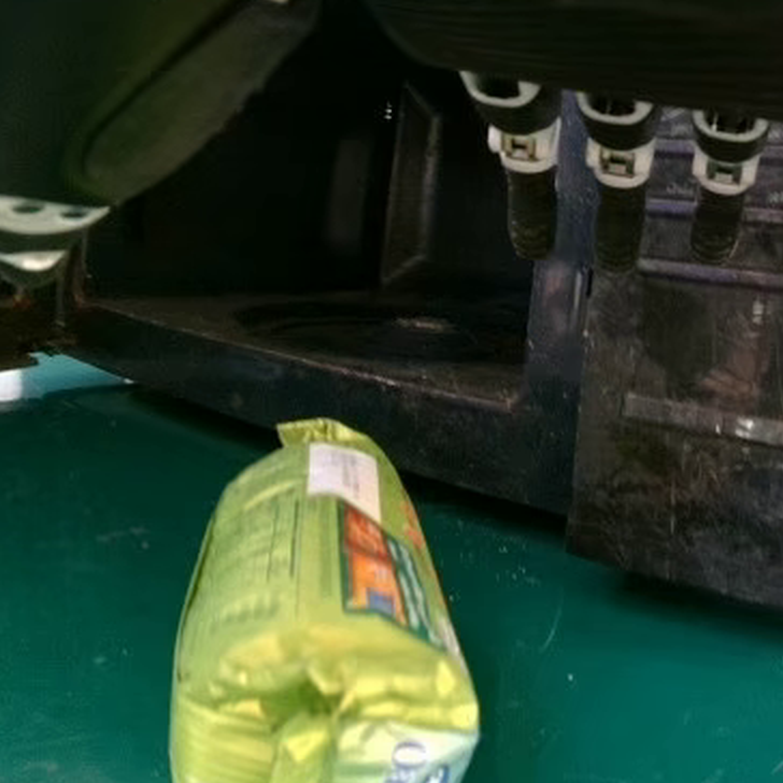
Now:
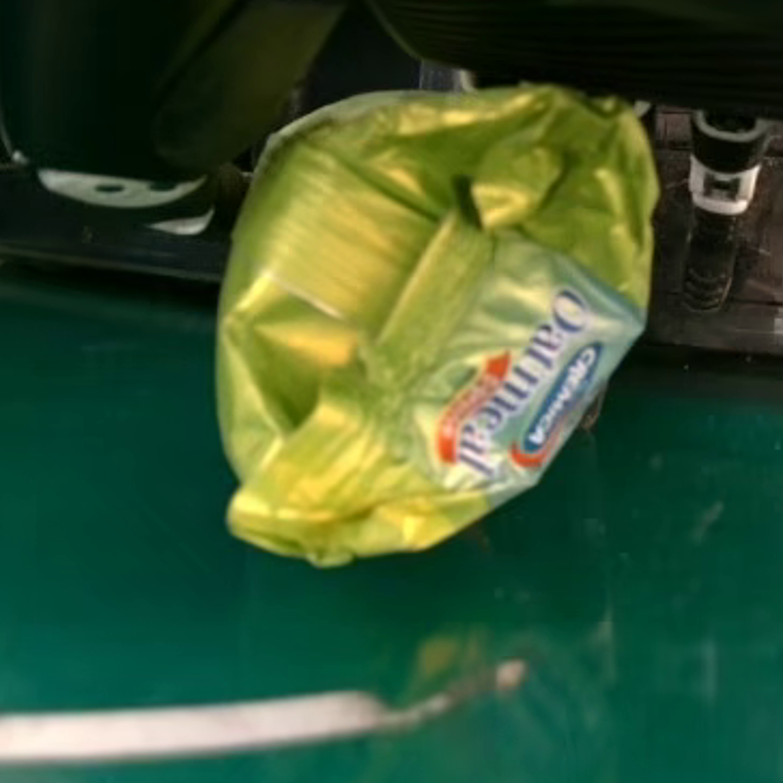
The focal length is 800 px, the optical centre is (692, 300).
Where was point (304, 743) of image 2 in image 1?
out of view
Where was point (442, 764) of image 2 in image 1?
out of view
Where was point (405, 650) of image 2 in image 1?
out of view
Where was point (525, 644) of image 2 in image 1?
out of view
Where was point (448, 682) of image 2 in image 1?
out of view
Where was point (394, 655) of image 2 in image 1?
out of view
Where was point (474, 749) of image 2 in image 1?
out of view
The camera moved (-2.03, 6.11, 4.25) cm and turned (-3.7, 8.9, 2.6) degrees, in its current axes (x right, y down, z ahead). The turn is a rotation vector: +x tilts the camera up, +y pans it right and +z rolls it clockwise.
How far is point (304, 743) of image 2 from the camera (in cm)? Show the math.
Match in image 1: out of view, so can't triangulate
Depth by eye ≈ 6.0 cm
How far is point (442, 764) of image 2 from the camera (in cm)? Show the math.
Match in image 1: out of view, so can't triangulate
Depth by eye ≈ 6.1 cm
